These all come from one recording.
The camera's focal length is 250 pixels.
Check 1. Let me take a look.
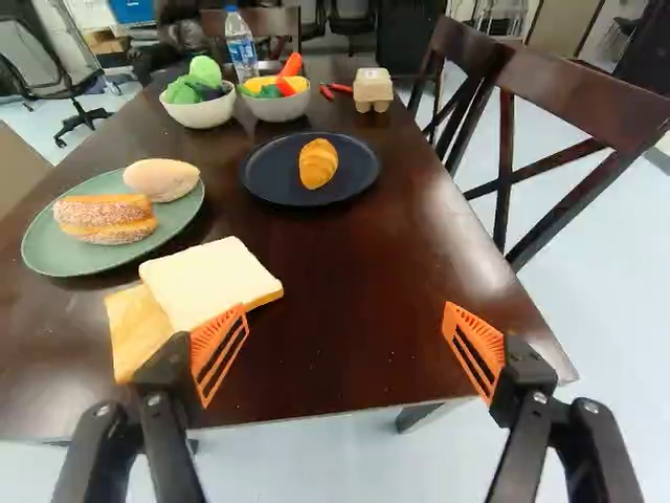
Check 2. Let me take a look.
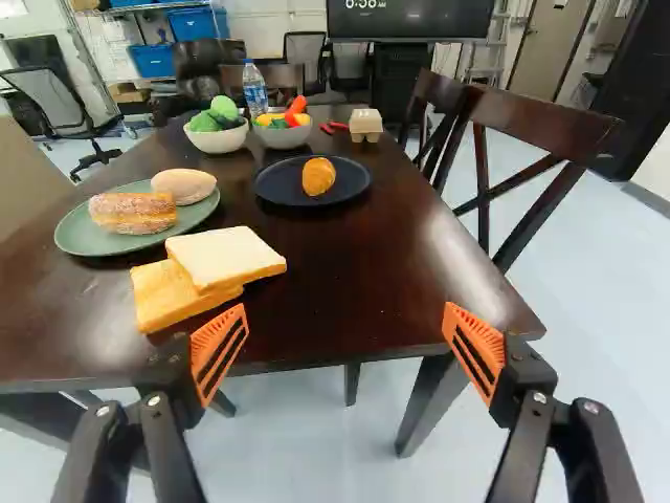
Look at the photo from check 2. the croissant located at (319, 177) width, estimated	6.8 cm
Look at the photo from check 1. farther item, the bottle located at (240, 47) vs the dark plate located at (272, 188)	the bottle
